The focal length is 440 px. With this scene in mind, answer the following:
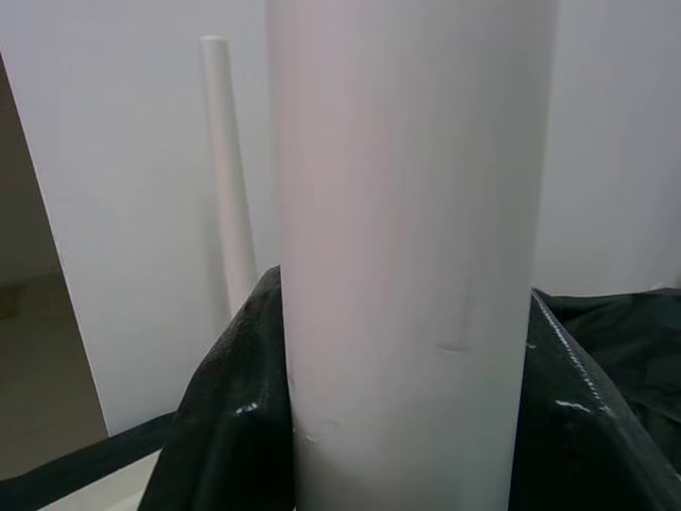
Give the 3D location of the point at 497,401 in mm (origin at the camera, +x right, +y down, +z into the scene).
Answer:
(21, 20, 57)

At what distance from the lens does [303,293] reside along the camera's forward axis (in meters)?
0.058

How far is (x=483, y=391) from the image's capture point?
0.183ft

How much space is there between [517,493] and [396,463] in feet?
0.067

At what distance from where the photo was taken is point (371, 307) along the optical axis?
0.176 ft

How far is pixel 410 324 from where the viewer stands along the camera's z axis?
0.175 feet

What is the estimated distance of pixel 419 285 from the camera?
0.053 meters

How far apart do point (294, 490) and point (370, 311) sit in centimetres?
3.1

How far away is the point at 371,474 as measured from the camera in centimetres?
5.7

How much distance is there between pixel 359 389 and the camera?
0.180ft

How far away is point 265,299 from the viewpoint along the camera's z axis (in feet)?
0.231

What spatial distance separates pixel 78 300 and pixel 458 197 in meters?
0.508

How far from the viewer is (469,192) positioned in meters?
0.053

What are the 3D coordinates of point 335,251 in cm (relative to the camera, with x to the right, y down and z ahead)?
(-0.1, 0.0, 5.5)

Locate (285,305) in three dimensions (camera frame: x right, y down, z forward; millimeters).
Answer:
(-8, 8, 63)

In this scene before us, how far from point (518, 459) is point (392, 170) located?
44 mm
